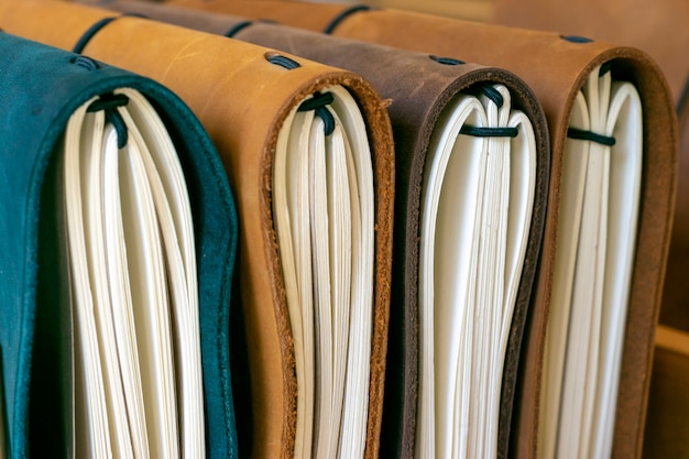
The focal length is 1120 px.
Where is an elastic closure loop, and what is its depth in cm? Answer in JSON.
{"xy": [590, 137], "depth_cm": 32.2}
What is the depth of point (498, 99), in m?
0.294
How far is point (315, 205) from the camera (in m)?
0.289
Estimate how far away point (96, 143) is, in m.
0.270
